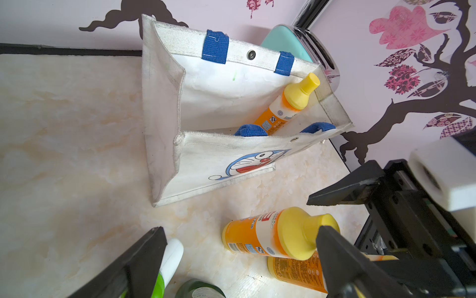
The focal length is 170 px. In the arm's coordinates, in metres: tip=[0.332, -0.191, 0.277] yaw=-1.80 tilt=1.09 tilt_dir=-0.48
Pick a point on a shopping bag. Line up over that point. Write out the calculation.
Shopping bag: pixel (206, 103)
Where the gripper would land: (175, 248)
Error right in the picture ≈ -0.004 m
Error up in the picture ≈ 0.222 m
Picture right, in the arm's axes = (cos(yaw), sin(yaw)) = (cos(-1.80), sin(-1.80)) = (-0.227, -0.974)
Picture up, in the arm's axes = (-sin(yaw), cos(yaw)) = (0.974, -0.227)
Move = error right × picture right + error up × picture up = -0.004 × (-0.227, -0.974) + 0.222 × (0.974, -0.227) = (0.217, -0.046) m
Goal = tip + move = (0.332, -0.191) + (0.217, -0.046) = (0.549, -0.237) m
Distance to move = √(0.217² + (-0.046)²) = 0.222 m
Lined up already (within 0.02 m)? 0.222 ≥ 0.02, so no
